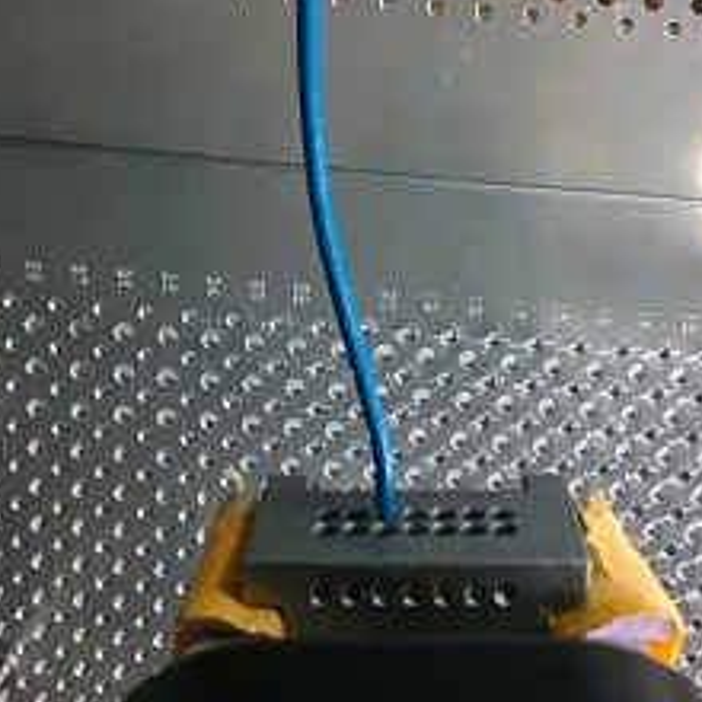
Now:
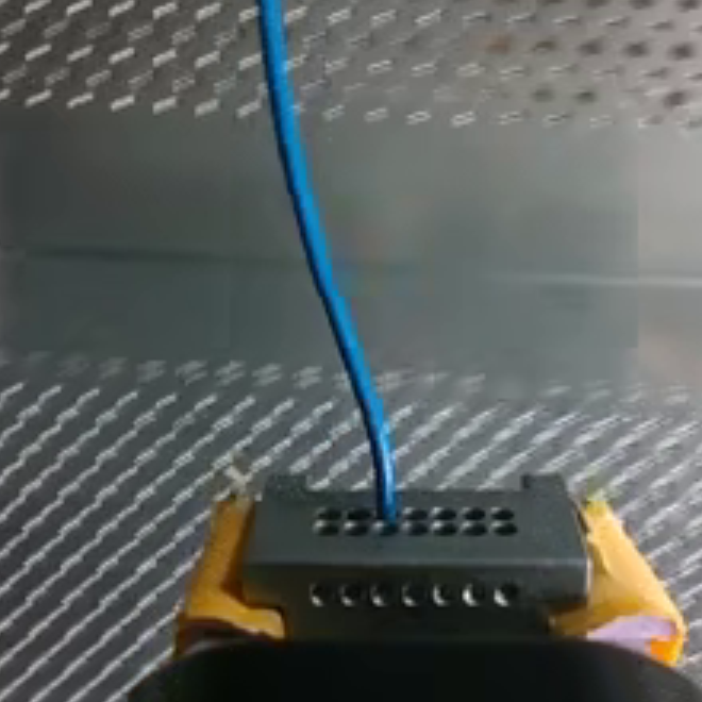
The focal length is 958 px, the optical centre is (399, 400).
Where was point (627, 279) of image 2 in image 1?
[556, 189]
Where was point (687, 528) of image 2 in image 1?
[613, 455]
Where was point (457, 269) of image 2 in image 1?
[378, 173]
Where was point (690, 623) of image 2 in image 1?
hidden
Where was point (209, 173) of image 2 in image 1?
[104, 53]
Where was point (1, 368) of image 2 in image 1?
out of view
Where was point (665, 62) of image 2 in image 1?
out of view
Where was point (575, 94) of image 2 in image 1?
out of view
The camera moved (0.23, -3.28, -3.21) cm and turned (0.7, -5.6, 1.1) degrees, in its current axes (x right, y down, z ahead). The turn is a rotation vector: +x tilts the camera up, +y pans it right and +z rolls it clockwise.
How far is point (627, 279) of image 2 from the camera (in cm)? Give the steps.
Same point in image 1: (556, 189)
Lens distortion: small
Without the rotation = (556, 189) rotated by (-0.7, 5.6, -1.1) degrees = (649, 193)
Disparity in y = 193 - 279 = -86 px
Pixels from centre = 193 - 400 = -207 px
Depth = (focal length × move down - pixels from centre × move ahead) / disparity = (958 × (-3.28) - (-207) × (-3.21)) / (-86) = (-3142.24 - 664.47) / (-86) = -3806.71 / (-86) = 44.3 cm
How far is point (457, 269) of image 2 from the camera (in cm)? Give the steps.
Same point in image 1: (378, 173)
Lens distortion: small
Without the rotation = (378, 173) rotated by (-0.7, 5.6, -1.1) degrees = (467, 184)
Disparity in y = 184 - 269 = -85 px
Pixels from centre = 184 - 400 = -216 px
Depth = (focal length × move down - pixels from centre × move ahead) / disparity = (958 × (-3.28) - (-216) × (-3.21)) / (-85) = (-3142.24 - 693.36) / (-85) = -3835.6 / (-85) = 45.1 cm
